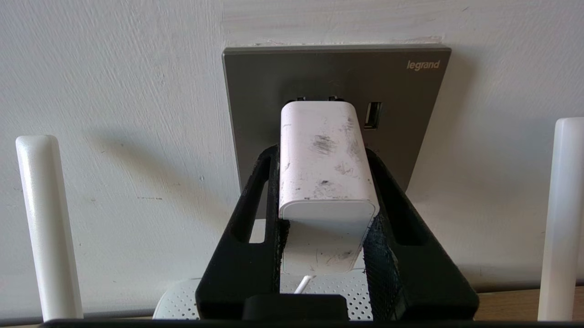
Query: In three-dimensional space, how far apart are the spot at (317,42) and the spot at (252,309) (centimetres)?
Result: About 9.5 cm.
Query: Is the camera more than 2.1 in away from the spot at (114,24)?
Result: Yes.
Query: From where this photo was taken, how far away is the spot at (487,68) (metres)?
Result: About 0.123 m.
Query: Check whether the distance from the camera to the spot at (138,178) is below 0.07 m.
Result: No.
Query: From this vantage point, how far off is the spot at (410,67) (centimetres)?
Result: About 11.2 cm.
